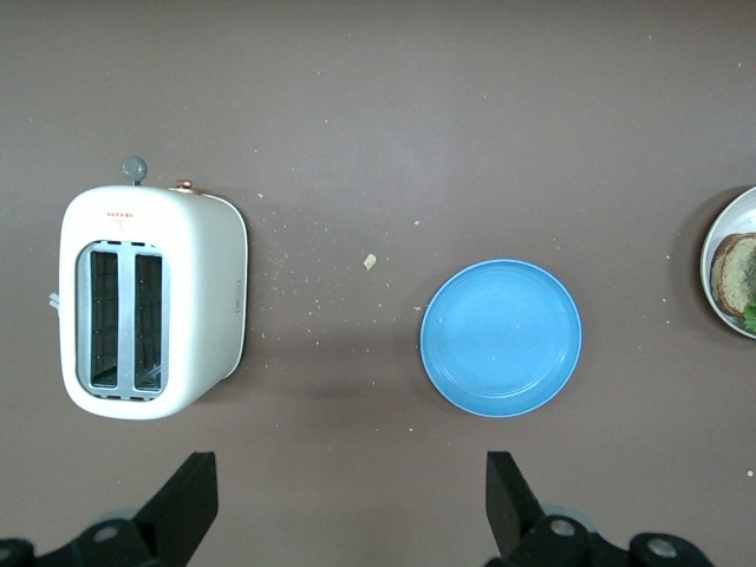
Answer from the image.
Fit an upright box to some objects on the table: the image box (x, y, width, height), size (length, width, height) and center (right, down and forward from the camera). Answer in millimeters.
- white toaster: [59, 183, 189, 236]; [215, 135, 163]; [-224, 11, 498] mm
- blue plate: [421, 259, 160, 158]; [193, 191, 17]; [153, 69, 572] mm

